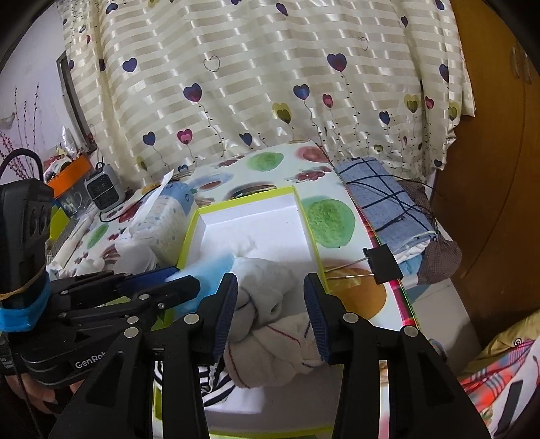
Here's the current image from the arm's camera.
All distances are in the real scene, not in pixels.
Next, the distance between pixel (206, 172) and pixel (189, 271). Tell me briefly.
Roughly 0.373 m.
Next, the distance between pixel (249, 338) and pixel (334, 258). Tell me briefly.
Roughly 0.135 m.
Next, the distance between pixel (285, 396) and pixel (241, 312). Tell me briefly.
Roughly 0.083 m.
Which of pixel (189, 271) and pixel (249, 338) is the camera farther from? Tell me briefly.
It's pixel (189, 271).
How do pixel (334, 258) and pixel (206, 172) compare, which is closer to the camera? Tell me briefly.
Pixel (334, 258), I think.
